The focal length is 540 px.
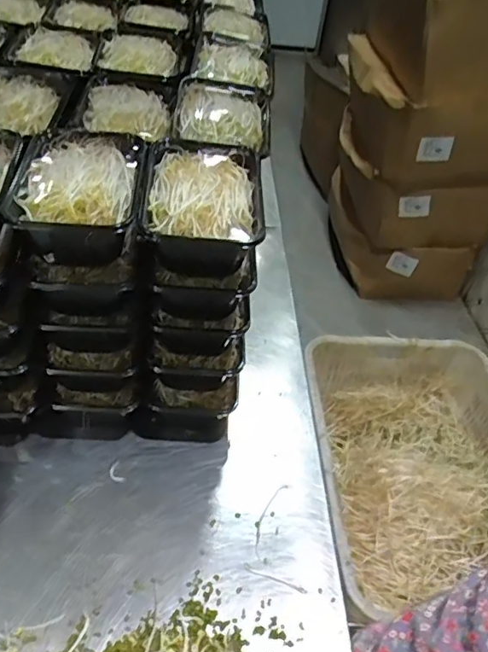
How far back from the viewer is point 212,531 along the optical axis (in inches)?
24.88

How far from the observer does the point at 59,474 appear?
2.166ft

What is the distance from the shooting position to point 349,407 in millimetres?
1258

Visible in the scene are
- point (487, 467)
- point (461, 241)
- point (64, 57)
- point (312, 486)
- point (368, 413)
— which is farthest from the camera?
point (461, 241)

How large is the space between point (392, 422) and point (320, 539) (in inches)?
26.50

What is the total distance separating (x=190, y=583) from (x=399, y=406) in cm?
80.8

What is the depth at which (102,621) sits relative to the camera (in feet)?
1.789

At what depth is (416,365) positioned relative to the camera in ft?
4.228

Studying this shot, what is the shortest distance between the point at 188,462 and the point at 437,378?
2.628ft

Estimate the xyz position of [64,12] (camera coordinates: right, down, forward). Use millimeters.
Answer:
(-304, -530, 922)

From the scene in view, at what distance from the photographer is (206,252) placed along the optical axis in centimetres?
55.9

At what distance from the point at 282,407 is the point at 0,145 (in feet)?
1.570

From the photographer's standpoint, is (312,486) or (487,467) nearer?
(312,486)

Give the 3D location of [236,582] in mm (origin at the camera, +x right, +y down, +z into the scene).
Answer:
(-8, 281, 589)

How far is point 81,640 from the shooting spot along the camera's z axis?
53.0 cm

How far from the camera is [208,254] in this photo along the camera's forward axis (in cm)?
56.1

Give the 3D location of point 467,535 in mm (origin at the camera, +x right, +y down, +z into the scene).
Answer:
(420, 394, 1020)

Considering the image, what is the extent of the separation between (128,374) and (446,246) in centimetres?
187.3

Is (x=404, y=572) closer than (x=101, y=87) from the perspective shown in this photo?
No

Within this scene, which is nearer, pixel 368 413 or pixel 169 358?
pixel 169 358

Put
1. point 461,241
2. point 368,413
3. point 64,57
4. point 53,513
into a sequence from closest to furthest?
point 53,513, point 64,57, point 368,413, point 461,241

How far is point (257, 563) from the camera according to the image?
0.607 metres

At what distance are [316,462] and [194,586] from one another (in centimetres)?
22.4
